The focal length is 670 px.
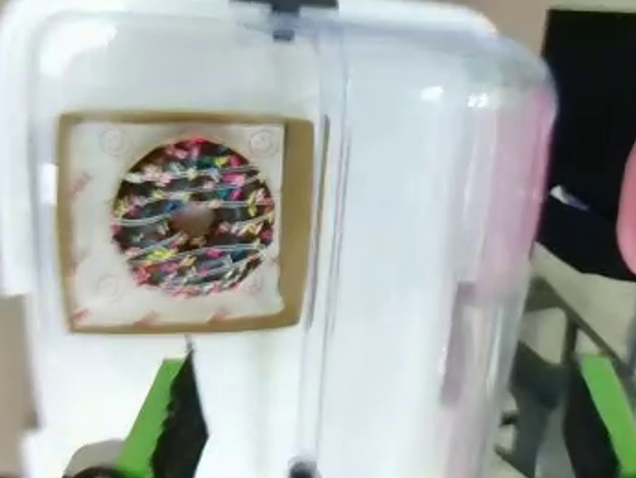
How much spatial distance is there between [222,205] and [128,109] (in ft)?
0.248

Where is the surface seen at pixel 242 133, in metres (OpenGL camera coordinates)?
(-0.042, 0.057, -0.363)

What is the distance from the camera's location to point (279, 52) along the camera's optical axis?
0.372 metres

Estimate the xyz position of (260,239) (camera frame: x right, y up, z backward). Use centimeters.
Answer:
(-3.2, 0.0, -37.6)

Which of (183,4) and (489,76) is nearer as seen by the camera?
(183,4)

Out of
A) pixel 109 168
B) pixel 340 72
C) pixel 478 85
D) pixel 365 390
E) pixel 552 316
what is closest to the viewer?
pixel 109 168

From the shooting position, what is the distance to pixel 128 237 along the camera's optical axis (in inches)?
14.02

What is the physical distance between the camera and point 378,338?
460mm

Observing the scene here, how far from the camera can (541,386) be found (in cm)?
128.3

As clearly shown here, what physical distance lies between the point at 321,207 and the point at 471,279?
0.125 metres

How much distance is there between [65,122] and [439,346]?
0.975 ft

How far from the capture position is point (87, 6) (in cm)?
32.3

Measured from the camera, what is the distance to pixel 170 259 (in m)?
0.364

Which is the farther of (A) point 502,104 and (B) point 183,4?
(A) point 502,104

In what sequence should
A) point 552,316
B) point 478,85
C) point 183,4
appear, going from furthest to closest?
point 552,316
point 478,85
point 183,4

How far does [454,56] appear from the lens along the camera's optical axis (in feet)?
1.310

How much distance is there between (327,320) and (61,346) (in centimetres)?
17.3

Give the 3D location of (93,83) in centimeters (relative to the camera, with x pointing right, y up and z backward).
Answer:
(-12.5, 8.3, -34.6)

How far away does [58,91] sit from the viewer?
13.43 inches

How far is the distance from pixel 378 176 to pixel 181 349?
168 mm

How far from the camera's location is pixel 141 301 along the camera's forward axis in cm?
38.4

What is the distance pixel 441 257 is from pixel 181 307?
17.8 centimetres

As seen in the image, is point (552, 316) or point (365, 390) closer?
point (365, 390)
